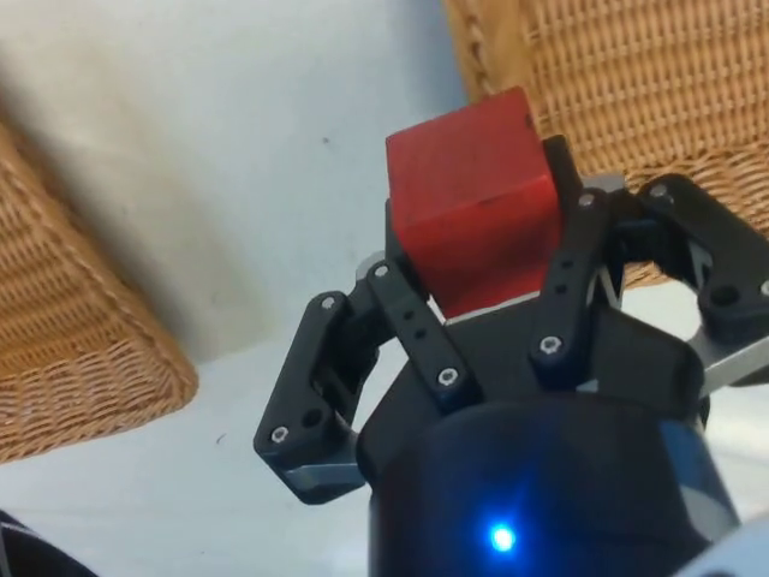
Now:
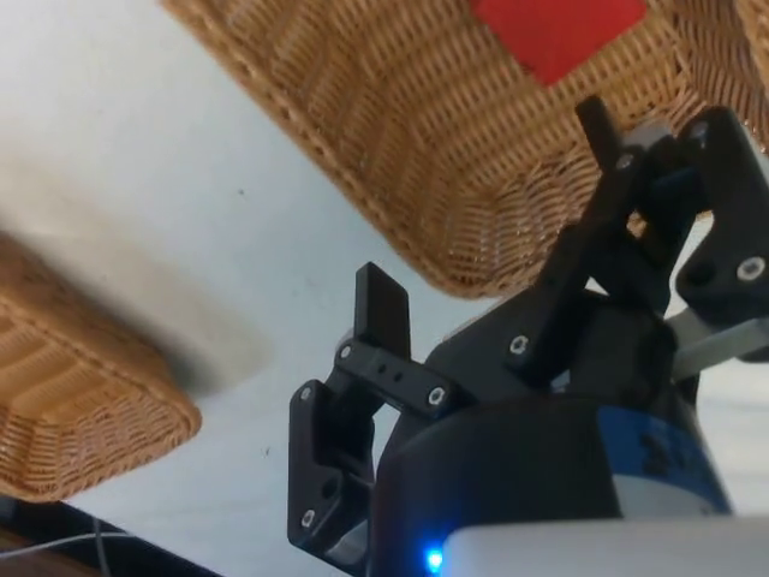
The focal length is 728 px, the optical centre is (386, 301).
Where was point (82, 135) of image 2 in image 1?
[177, 36]
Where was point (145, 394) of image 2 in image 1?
[151, 350]
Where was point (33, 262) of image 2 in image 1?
[48, 174]
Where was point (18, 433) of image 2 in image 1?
out of view
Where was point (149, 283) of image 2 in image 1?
[175, 226]
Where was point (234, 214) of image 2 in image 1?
[306, 166]
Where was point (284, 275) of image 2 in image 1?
[327, 245]
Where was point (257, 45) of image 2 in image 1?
out of view
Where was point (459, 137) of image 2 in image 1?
[577, 131]
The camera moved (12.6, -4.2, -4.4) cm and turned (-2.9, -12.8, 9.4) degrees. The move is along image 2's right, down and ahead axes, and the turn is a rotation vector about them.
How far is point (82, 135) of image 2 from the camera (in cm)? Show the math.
In image 1: (177, 36)
Lens distortion: small
Corrected for the turn = (177, 36) rotated by (2.9, 12.8, -9.4) degrees = (300, 30)
Parallax in x = 300 - 82 = 218 px
Pixels from centre = 300 - 386 = -86 px
Depth = (focal length * move right - pixels from centre * move ahead) / parallax = (728 * 12.6 - (-86) * (-4.4)) / 218 = (9172.8 - 378.4) / 218 = 8794.4 / 218 = 40.3 cm
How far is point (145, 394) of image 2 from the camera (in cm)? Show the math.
In image 1: (151, 350)
Lens distortion: small
Corrected for the turn = (151, 350) rotated by (2.9, 12.8, -9.4) degrees = (328, 335)
Parallax in x = 328 - 145 = 183 px
Pixels from centre = 328 - 386 = -58 px
Depth = (focal length * move right - pixels from centre * move ahead) / parallax = (728 * 12.6 - (-58) * (-4.4)) / 183 = (9172.8 - 255.2) / 183 = 8917.6 / 183 = 48.7 cm
